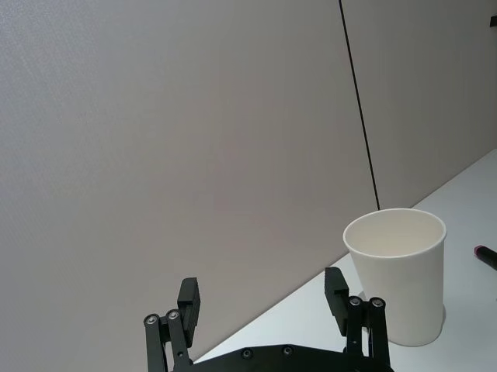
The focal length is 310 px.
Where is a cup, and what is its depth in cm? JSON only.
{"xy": [396, 271], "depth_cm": 26.4}
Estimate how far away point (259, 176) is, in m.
0.38
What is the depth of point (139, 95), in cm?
30.0
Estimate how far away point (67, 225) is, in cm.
28.2
